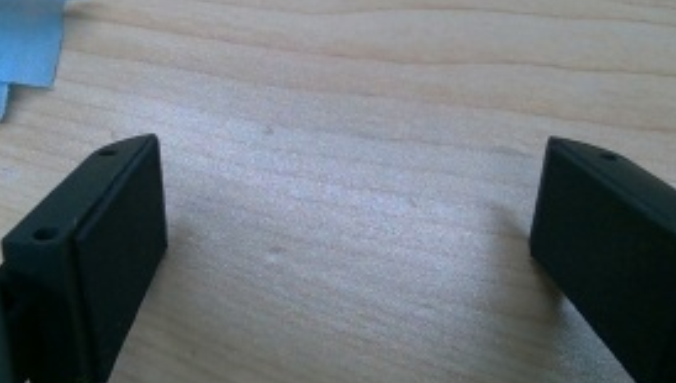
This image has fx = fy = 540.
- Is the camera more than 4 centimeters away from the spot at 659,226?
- Yes
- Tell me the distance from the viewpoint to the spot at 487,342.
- 9.7 centimeters
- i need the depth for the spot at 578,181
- 8.1 centimeters
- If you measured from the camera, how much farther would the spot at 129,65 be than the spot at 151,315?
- 2.2 centimeters
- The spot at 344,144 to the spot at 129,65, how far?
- 5.2 centimeters
